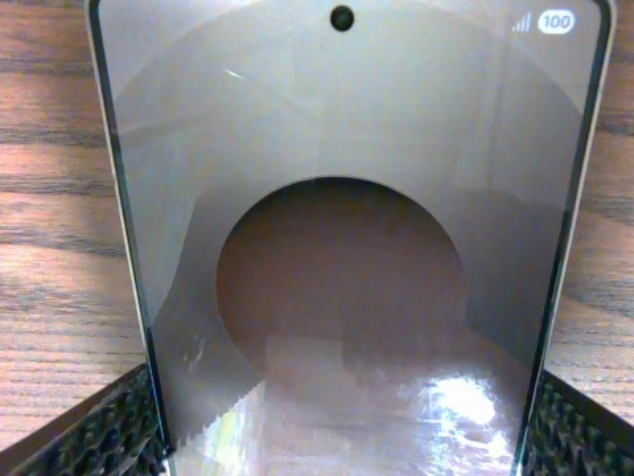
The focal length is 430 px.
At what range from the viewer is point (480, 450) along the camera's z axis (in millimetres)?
90

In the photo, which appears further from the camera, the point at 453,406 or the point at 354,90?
the point at 453,406

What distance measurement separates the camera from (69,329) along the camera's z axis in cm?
9.7

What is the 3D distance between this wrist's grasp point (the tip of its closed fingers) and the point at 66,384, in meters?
0.07

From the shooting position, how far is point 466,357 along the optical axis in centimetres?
8.3

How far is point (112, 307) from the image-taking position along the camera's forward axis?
9.4 cm

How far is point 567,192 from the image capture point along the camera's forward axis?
0.07 meters

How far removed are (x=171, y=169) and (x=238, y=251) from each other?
1.8 centimetres

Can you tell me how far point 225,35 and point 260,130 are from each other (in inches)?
0.59

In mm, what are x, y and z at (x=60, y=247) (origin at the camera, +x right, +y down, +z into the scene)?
(-51, 2, 90)

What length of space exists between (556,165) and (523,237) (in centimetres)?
1.3

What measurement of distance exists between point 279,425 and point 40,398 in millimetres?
57

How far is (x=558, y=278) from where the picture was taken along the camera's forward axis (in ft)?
0.25

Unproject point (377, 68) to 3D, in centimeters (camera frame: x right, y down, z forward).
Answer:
(0.9, -2.6, 6.6)

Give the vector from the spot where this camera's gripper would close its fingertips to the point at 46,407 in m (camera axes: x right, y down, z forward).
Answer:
(-0.071, 0.006, 0.011)

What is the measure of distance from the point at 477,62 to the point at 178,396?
8.7cm

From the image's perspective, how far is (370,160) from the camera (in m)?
0.07

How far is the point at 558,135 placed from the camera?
66mm

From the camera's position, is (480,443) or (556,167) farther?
(480,443)

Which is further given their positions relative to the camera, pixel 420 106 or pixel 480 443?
pixel 480 443

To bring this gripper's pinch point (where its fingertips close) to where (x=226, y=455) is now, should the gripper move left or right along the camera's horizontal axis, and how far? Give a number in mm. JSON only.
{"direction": "left", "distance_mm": 27}

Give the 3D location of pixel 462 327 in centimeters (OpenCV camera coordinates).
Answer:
(2.8, 1.7, 8.1)

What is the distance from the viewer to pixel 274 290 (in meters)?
0.08

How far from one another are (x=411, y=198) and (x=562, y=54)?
0.03 metres
